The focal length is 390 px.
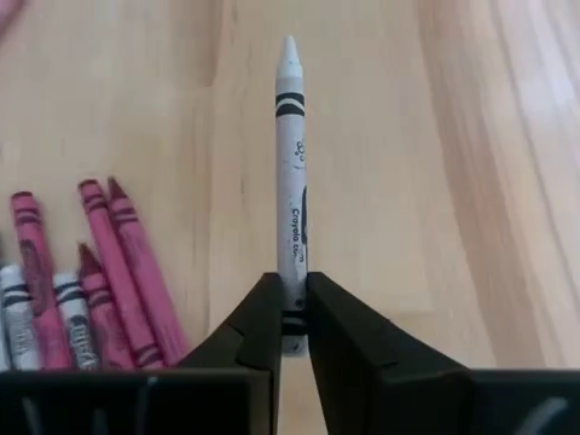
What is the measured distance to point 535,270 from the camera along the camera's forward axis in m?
0.182

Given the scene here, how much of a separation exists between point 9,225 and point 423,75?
20.3 centimetres

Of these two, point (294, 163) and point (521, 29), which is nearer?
point (294, 163)

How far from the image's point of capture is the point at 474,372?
0.127ft

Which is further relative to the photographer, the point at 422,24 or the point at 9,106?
the point at 422,24

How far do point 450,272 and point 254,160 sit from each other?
9.7cm

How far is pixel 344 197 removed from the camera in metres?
0.175

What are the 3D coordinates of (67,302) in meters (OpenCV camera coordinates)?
(-0.078, 0.030, 0.131)

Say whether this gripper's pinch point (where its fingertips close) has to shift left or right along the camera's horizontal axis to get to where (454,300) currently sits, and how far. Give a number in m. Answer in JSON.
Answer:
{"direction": "right", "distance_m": 0.066}

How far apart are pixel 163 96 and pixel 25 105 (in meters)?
0.058

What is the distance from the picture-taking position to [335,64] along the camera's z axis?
19.9 cm

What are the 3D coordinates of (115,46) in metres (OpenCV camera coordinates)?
(-0.082, -0.080, 0.177)

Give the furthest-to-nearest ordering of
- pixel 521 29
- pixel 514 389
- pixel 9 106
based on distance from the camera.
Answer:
pixel 521 29 → pixel 9 106 → pixel 514 389

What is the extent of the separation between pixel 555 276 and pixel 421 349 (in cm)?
15.2

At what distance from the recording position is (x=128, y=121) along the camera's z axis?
0.545 feet

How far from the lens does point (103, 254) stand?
0.458 feet

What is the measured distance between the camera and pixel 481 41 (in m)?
0.225

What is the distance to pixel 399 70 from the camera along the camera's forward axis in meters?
0.206

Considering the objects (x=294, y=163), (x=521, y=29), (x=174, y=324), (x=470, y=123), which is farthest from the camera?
(x=521, y=29)

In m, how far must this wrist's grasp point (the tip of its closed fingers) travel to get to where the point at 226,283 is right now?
0.050

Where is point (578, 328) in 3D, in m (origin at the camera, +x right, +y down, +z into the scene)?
(0.124, 0.048, 0.176)

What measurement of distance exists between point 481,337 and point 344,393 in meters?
0.114

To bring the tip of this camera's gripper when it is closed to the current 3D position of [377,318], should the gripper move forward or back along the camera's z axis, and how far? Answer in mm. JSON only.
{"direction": "back", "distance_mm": 32}

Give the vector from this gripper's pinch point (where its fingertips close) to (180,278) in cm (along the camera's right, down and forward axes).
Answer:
(-4.5, 0.4, 3.8)

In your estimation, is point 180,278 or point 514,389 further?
point 180,278

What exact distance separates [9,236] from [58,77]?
0.074 meters

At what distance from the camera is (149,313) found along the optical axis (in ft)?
0.447
